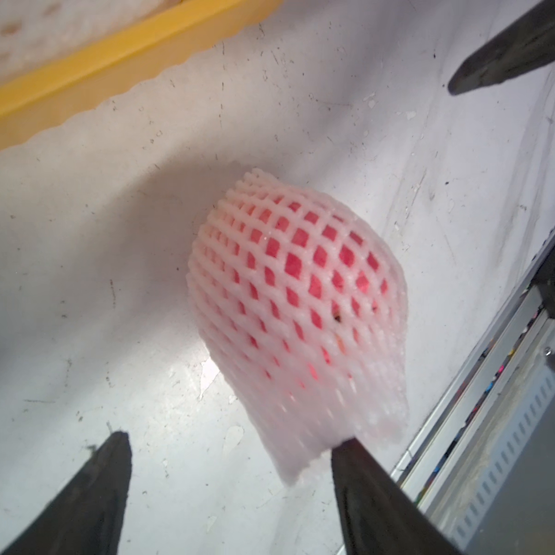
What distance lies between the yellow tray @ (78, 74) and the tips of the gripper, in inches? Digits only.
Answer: 4.3
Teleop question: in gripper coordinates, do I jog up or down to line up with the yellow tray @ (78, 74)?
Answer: up
